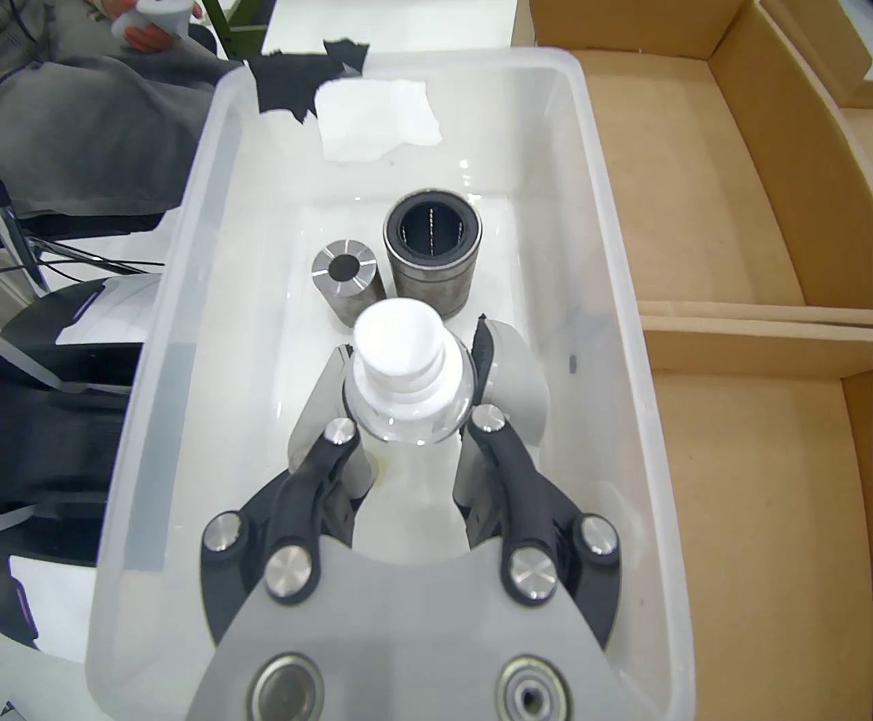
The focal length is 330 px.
Question: How much does the white paper scrap measure along its longest side? No need to be exact. Write numbers in words.
Answer: Three inches.

